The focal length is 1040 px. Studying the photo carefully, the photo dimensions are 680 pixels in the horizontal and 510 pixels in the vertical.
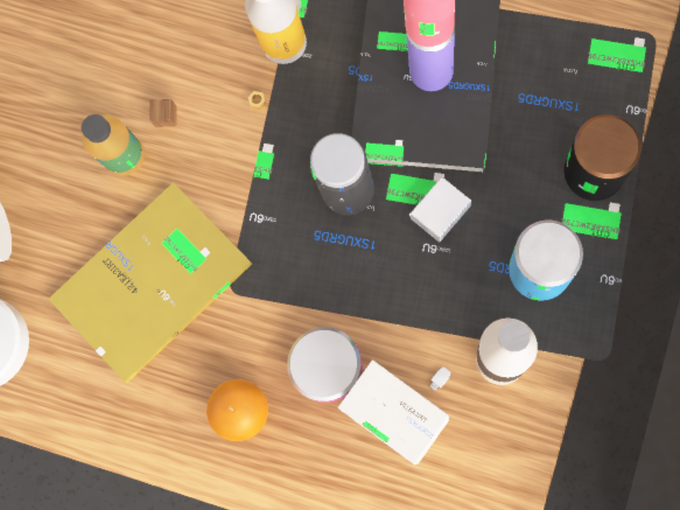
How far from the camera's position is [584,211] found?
48.84 inches

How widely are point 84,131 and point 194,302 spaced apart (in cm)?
23.4

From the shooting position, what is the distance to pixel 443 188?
4.046 feet

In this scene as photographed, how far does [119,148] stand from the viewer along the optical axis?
1.226m

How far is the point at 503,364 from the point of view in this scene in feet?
3.466

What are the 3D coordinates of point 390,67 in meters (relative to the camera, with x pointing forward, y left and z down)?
(1.273, -0.061, -0.230)

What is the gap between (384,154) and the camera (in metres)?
1.253

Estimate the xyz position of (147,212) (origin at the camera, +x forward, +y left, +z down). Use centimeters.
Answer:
(127.9, 23.2, -5.1)

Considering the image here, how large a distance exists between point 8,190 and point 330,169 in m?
0.437

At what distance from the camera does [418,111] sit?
125.9cm

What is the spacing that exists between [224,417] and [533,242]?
0.393m

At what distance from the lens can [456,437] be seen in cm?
120.5

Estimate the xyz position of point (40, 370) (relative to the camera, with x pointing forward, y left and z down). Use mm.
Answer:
(1267, 356, 137)

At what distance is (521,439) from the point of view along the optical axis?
1197mm

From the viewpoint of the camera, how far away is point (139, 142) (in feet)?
4.230
